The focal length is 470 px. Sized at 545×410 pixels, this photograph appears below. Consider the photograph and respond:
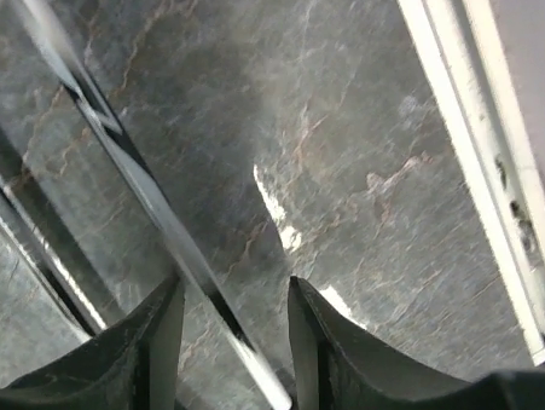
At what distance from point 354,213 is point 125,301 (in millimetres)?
80

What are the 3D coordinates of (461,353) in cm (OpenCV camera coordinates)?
(7.8, 6.2, 19.8)

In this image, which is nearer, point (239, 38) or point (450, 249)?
point (239, 38)

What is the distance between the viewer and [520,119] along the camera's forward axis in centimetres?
16.5

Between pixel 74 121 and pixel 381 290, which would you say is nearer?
pixel 74 121

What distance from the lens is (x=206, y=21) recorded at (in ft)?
0.399

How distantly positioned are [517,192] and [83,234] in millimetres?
152

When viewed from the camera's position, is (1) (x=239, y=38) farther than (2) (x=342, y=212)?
No

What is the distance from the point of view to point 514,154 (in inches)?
6.65

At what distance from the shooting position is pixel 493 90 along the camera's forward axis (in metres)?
0.159

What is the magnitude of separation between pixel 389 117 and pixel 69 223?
0.100 m

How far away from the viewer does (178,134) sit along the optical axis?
0.131 metres

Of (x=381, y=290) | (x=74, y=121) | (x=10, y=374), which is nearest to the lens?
(x=74, y=121)

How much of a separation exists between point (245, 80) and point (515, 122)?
0.314 ft

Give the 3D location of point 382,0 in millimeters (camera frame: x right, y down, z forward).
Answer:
(30, -55, 132)

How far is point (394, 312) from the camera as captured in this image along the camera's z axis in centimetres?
17.9

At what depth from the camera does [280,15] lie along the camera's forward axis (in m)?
0.126

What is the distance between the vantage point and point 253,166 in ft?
0.462

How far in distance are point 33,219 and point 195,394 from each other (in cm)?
8.7

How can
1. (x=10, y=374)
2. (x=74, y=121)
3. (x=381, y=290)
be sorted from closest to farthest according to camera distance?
(x=74, y=121) → (x=10, y=374) → (x=381, y=290)

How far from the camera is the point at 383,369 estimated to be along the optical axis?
0.080 meters

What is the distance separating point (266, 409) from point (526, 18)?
0.528 ft

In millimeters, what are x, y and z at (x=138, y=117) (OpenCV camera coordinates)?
(-36, -23, 126)
